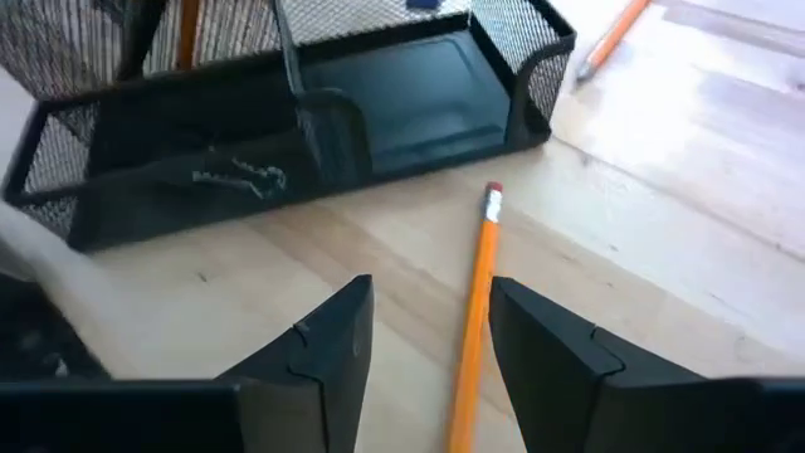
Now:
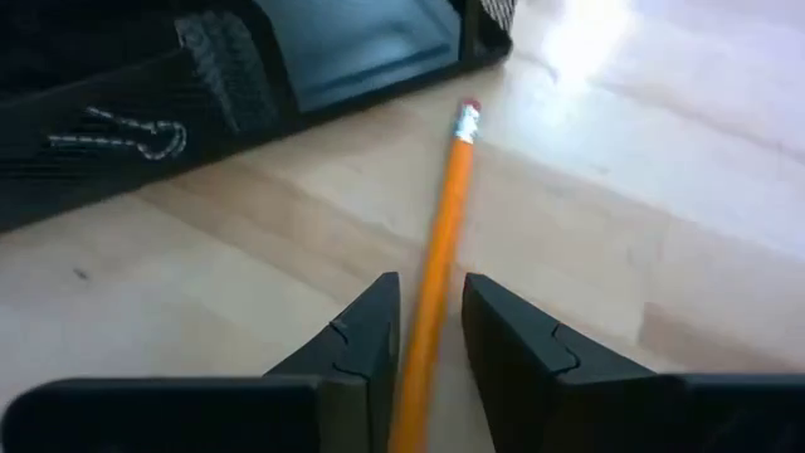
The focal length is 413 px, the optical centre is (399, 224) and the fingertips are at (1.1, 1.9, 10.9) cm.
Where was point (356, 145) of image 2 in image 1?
[413, 202]
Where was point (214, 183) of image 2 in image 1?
[302, 219]
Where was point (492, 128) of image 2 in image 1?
[528, 201]
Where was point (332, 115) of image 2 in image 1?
[396, 176]
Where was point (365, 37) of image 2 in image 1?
[431, 112]
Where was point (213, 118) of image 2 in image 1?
[308, 171]
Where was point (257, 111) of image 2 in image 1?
[341, 170]
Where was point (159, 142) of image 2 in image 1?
[266, 184]
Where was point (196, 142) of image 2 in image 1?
[293, 187]
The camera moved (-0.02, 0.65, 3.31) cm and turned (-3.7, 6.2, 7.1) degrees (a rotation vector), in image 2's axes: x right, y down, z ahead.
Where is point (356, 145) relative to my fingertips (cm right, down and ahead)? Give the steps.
In image 1: (413, 202)
Lens distortion: small
With the camera's turn undone = (413, 202) rotated by (3.7, -6.2, -7.1) degrees = (364, 176)
Shift in y = 176 - 145 = 31 px
Pixels from centre = 176 - 224 = -48 px
Depth = (focal length * move down - pixels from centre * move ahead) / shift = (413 * 0.65 - (-48) * 3.31) / 31 = (268.45 - (-158.88)) / 31 = 427.33 / 31 = 13.8 cm
Right of the camera = (x - centre x) * depth / focal length = (356 - 399) * 13.8 / 413 = -1.4 cm
Down from the camera = (y - centre y) * depth / focal length = (145 - 224) * 13.8 / 413 = -2.6 cm
Offset = (right, down, depth) - fingertips = (-1.4, -2.6, 13.8) - (1.1, 1.9, 10.9) = (-2.5, -4.5, 2.9) cm
If I closed now, would that point be between the fingertips? no
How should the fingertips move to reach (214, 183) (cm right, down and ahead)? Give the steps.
In image 1: (302, 219)
Lens distortion: small
With the camera's turn undone = (302, 219) rotated by (3.7, -6.2, -7.1) degrees = (252, 207)
Shift in x = 252 - 214 = 38 px
Pixels from centre = 252 - 399 = -147 px
Depth = (focal length * move right - pixels from centre * move ahead) / shift = (413 * (-0.02) - (-147) * 3.31) / 38 = (-8.26 - (-486.57)) / 38 = 478.31 / 38 = 12.6 cm
Right of the camera = (x - centre x) * depth / focal length = (214 - 399) * 12.6 / 413 = -5.6 cm
Down from the camera = (y - centre y) * depth / focal length = (183 - 224) * 12.6 / 413 = -1.3 cm
Offset = (right, down, depth) - fingertips = (-5.6, -1.3, 12.6) - (1.1, 1.9, 10.9) = (-6.7, -3.2, 1.7) cm
If I closed now, would that point be between the fingertips? no
